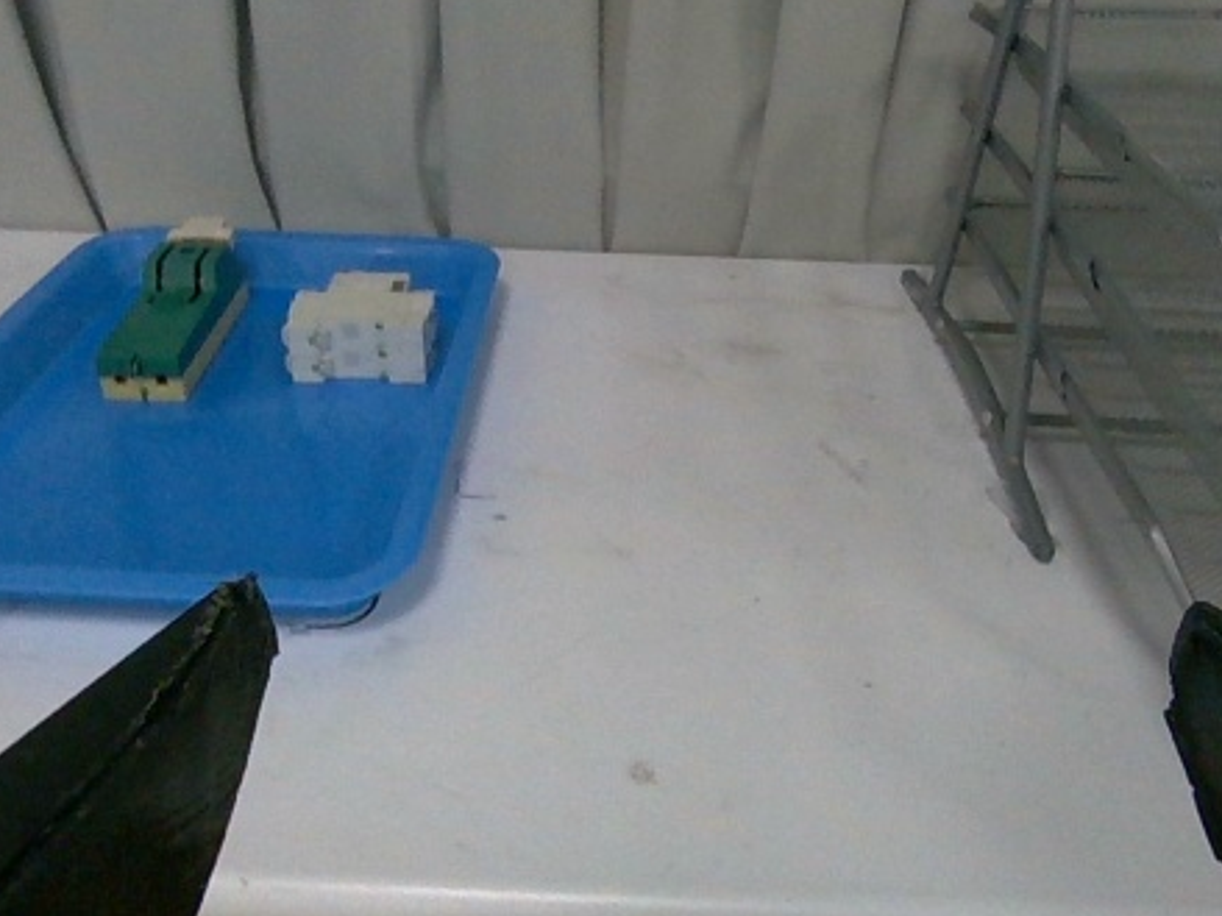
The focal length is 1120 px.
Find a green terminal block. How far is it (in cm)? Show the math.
Position in the image: (154, 357)
Edges: (143, 298), (224, 341)
Size in pixels = √((224 - 143)² + (341 - 298)²) = 92 px
Physical size ≈ 5.1 cm
Depth = focal length × physical size / size in pixels = 1120 × 5.1 / 92 = 62.1 cm
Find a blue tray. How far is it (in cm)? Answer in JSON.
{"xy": [12, 483], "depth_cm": 53.2}
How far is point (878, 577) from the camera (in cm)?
48.7
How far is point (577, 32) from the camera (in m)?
0.651
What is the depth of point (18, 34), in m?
0.687
